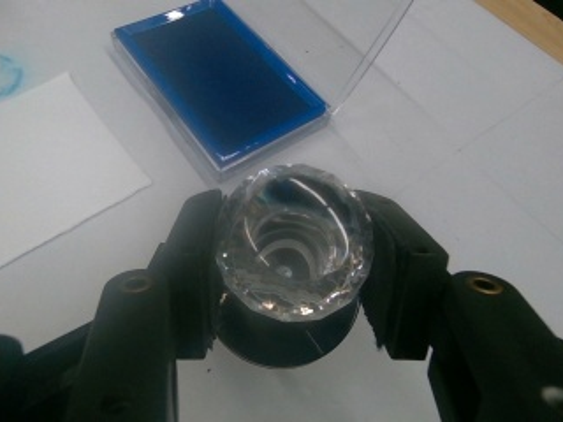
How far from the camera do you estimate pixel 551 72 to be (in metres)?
0.328

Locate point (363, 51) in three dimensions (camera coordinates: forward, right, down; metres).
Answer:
(0.305, 0.064, -0.125)

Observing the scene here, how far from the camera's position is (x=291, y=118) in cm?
24.0

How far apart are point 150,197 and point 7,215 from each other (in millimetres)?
75

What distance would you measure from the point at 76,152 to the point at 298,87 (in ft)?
0.474

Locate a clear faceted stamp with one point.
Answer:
(298, 240)

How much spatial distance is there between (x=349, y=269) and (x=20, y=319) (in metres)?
0.168

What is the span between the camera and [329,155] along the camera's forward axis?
249mm

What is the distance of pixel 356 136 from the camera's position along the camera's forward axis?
0.261 meters

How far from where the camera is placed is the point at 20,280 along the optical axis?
0.181 meters

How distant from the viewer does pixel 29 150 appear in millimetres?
216

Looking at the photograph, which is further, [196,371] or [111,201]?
[111,201]

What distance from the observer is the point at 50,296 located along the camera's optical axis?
0.180 meters

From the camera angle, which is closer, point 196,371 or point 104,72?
point 196,371

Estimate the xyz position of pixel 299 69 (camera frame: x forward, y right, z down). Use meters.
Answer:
(0.283, 0.013, -0.105)

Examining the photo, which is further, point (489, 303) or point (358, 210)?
point (358, 210)

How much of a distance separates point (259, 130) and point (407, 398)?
163mm

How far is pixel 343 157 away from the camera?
25.0 centimetres
